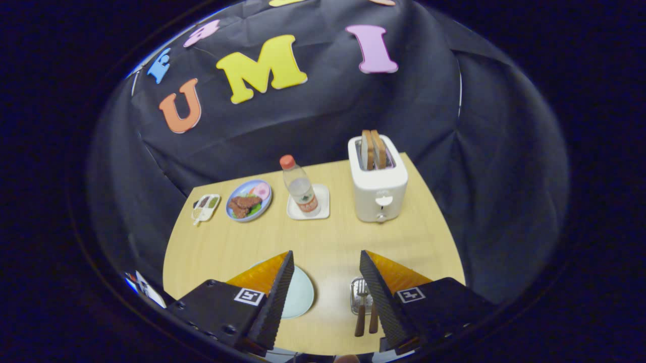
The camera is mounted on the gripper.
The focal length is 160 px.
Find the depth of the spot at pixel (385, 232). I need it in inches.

15.3 in

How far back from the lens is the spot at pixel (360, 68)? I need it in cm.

43.0 cm

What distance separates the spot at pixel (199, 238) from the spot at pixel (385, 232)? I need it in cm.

67.6 cm

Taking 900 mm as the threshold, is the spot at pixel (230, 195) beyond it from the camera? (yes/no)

no

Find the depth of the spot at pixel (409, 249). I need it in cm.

33.4 cm

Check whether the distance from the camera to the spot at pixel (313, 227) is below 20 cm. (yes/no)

no

